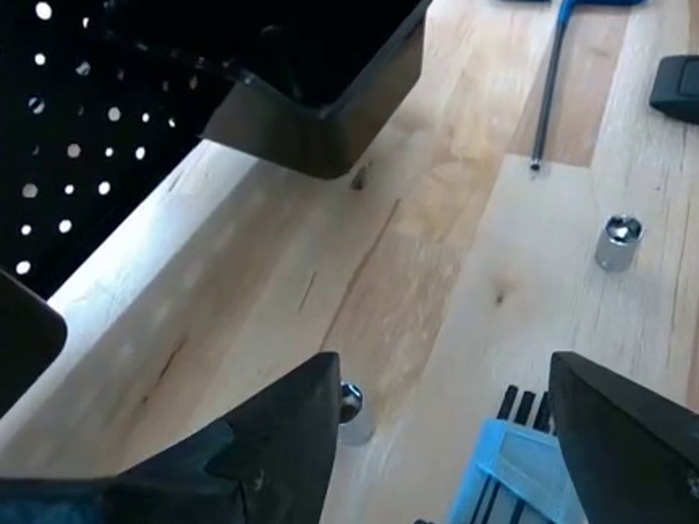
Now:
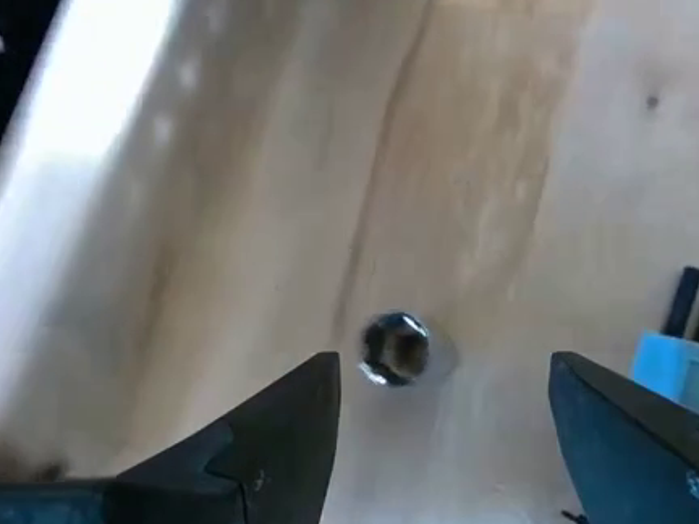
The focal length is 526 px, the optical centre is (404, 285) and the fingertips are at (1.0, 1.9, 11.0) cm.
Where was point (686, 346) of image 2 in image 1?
[507, 424]
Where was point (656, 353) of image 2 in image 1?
[490, 427]
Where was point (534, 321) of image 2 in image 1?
[425, 409]
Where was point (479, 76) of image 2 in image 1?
[408, 270]
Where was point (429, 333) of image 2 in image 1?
[363, 404]
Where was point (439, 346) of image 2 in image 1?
[364, 419]
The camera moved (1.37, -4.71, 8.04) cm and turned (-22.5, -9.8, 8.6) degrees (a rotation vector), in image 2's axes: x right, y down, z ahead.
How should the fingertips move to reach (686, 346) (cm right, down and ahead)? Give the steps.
In image 1: (507, 424)
Lens distortion: small
Corrected for the turn = (507, 424) rotated by (22.5, 9.8, -8.6) degrees = (607, 191)
Shift in y = 191 − 346 = -155 px
Pixels from centre = 191 − 285 = -94 px
Depth = (focal length × move down − pixels from centre × move ahead) ÷ shift = (526 × (-4.71) − (-94) × 8.04) ÷ (-155) = (-2477.46 − (-755.76)) ÷ (-155) = -1721.7 ÷ (-155) = 11.1 cm
Right of the camera = (x − centre x) × depth ÷ focal length = (686 − 404) × 11.1 ÷ 526 = 6.0 cm
Down from the camera = (y − centre y) × depth ÷ focal length = (346 − 285) × 11.1 ÷ 526 = 1.3 cm
Offset = (right, down, depth) − fingertips = (6.0, 1.3, 11.1) − (1.0, 1.9, 11.0) = (5.0, -0.6, 0.1) cm
Between the fingers? no
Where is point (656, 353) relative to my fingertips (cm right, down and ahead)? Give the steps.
In image 1: (490, 427)
Lens distortion: small
Corrected for the turn = (490, 427) rotated by (22.5, 9.8, -8.6) degrees = (589, 197)
Shift in y = 197 − 353 = -156 px
Pixels from centre = 197 − 285 = -88 px
Depth = (focal length × move down − pixels from centre × move ahead) ÷ shift = (526 × (-4.71) − (-88) × 8.04) ÷ (-156) = (-2477.46 − (-707.52)) ÷ (-156) = -1769.94 ÷ (-156) = 11.3 cm
Right of the camera = (x − centre x) × depth ÷ focal length = (656 − 404) × 11.3 ÷ 526 = 5.4 cm
Down from the camera = (y − centre y) × depth ÷ focal length = (353 − 285) × 11.3 ÷ 526 = 1.5 cm
Offset = (right, down, depth) − fingertips = (5.4, 1.5, 11.3) − (1.0, 1.9, 11.0) = (4.4, -0.4, 0.3) cm
Between the fingers? maybe
